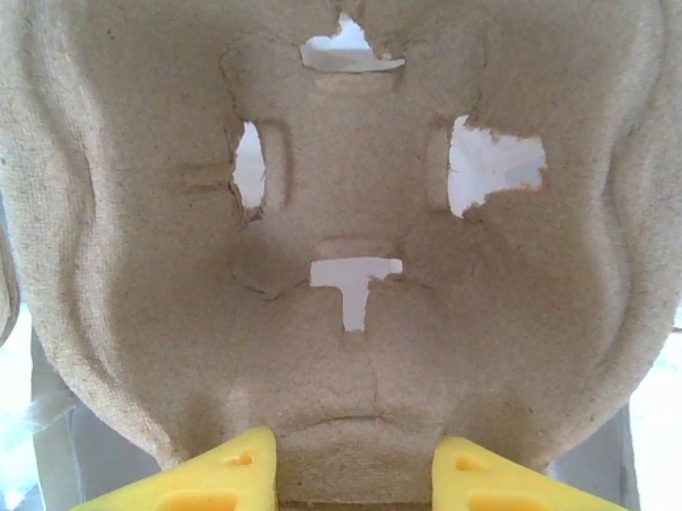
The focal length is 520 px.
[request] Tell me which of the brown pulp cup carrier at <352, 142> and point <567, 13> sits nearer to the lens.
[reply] Point <567, 13>.
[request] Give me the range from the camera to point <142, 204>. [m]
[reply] 0.091 metres.
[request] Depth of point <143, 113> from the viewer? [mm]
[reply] 91 millimetres.
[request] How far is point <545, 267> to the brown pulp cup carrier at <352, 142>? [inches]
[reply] 2.2 inches.
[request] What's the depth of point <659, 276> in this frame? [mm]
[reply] 78 millimetres.
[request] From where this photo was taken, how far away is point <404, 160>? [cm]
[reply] 12.4 centimetres.
